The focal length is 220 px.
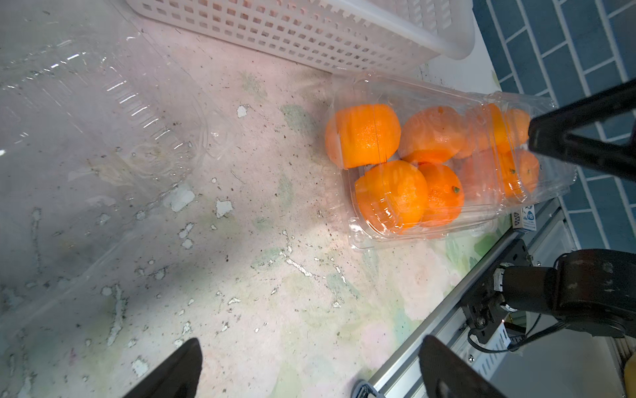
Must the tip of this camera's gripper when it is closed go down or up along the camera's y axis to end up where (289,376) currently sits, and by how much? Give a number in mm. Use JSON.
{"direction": "down", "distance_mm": 96}

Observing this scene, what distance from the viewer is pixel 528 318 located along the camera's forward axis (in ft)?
1.221

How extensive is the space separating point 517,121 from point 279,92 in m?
0.318

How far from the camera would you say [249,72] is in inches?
9.22

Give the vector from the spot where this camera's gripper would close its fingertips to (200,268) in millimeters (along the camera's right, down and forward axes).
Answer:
(-95, -5, 98)

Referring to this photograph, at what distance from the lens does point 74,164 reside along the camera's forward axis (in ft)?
0.549

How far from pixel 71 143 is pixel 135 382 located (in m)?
0.176

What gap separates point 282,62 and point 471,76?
0.385m

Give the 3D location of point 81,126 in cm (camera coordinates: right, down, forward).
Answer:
(-17.6, -6.3, 17.2)

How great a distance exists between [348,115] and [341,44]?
74mm

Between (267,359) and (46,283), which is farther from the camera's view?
(267,359)

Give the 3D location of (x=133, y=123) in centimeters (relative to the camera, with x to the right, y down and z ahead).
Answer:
(-14.7, -7.0, 18.6)

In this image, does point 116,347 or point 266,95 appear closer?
point 116,347

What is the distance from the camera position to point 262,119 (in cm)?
23.4

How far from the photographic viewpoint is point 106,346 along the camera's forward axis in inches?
6.39

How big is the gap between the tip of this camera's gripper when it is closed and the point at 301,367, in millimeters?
153

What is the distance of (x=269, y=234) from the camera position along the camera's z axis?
221mm

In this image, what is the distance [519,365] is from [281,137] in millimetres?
511

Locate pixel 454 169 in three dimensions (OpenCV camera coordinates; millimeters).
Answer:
(174, -48, 269)

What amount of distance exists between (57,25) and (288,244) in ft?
0.812

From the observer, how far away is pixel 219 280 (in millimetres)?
198

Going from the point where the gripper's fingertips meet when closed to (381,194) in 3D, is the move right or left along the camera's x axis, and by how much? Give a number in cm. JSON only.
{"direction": "right", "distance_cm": 6.6}

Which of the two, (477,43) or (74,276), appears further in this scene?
(477,43)

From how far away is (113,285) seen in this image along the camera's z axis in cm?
16.8

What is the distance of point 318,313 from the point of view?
23.2 centimetres

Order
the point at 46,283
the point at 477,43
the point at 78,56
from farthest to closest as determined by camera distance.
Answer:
1. the point at 477,43
2. the point at 78,56
3. the point at 46,283

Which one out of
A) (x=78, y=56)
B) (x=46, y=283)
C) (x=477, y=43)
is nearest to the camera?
(x=46, y=283)
